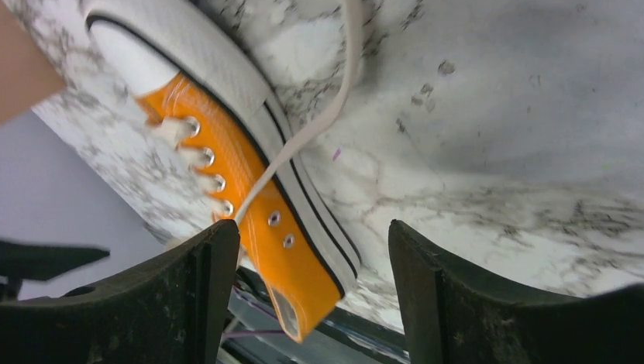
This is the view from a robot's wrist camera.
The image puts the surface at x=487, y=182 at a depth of 145 millimeters.
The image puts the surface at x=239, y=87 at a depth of 165 millimeters.
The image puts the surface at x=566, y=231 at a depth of 139 millimeters.
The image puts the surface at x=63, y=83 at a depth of 378 millimeters.
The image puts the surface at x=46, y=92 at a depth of 367 millimeters.
